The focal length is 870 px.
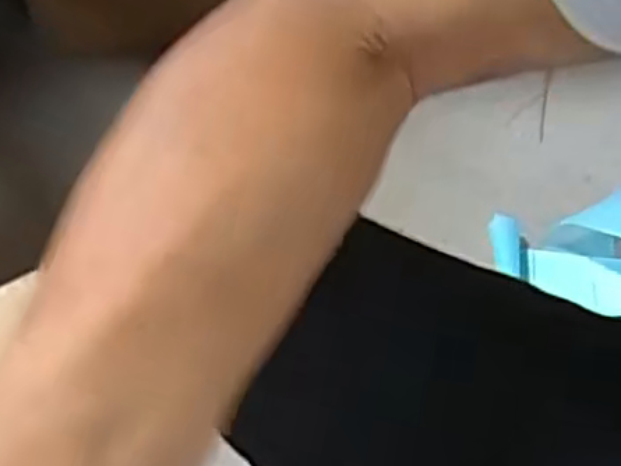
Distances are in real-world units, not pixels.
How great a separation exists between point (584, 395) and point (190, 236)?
27.7 cm

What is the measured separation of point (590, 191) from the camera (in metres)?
1.022

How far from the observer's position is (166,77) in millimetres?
267

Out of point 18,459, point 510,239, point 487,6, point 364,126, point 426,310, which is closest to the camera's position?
point 18,459

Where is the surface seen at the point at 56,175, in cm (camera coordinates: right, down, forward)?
(-30.6, -7.0, 105.3)

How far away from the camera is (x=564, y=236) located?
93.3 centimetres

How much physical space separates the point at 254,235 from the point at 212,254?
0.020 meters

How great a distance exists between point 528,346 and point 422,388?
0.058 meters

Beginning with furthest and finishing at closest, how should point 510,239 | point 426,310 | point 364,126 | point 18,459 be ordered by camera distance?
1. point 510,239
2. point 426,310
3. point 364,126
4. point 18,459

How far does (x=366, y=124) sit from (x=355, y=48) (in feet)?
0.086

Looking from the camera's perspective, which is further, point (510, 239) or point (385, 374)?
point (510, 239)

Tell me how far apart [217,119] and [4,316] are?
20.2 cm

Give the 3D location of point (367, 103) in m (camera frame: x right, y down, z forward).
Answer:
(0.019, -0.044, 0.295)

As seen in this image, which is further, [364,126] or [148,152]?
[364,126]

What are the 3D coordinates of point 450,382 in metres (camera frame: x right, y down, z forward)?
(0.072, 0.078, 0.453)

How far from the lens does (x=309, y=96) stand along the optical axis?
0.923ft

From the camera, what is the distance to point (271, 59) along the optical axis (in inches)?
10.69

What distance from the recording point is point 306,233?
28.5 cm

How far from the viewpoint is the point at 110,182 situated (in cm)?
24.5

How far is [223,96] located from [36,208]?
85.0 centimetres

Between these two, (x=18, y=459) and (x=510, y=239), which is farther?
(x=510, y=239)

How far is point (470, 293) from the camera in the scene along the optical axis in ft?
1.440

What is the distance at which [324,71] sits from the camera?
28.3cm
